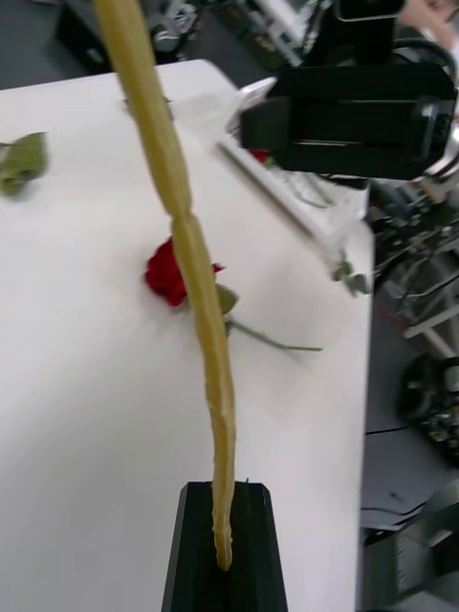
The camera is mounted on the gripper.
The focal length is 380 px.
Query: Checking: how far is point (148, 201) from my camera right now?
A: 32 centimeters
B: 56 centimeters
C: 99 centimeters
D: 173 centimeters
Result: B
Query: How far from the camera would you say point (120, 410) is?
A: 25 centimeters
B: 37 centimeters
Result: B
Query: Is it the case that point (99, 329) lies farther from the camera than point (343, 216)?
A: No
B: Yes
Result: A
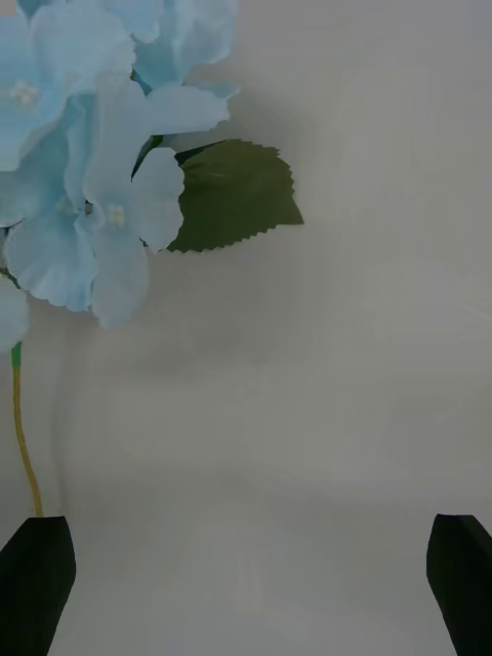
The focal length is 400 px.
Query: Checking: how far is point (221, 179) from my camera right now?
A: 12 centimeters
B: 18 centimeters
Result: B
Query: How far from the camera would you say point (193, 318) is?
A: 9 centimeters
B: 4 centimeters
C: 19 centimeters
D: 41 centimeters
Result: C
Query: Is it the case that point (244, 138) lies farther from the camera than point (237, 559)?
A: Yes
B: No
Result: B
